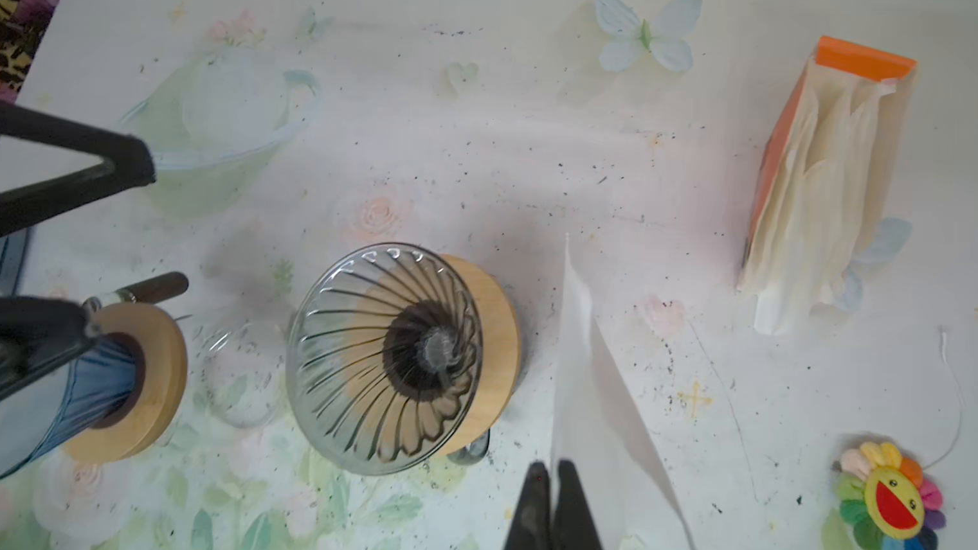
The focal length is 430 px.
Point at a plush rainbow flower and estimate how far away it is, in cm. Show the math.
Pixel: (890, 501)
Edges: (853, 533), (924, 477)
Apparent size = √((924 - 853)² + (533 - 477)²) = 90 px
True size ≈ 6.4 cm
Distance from the camera = focal length · true size / apparent size = 430 · 6.4 / 90 = 30.6 cm
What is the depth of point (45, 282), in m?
0.478
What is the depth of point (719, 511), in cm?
32.8
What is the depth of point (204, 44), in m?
0.515
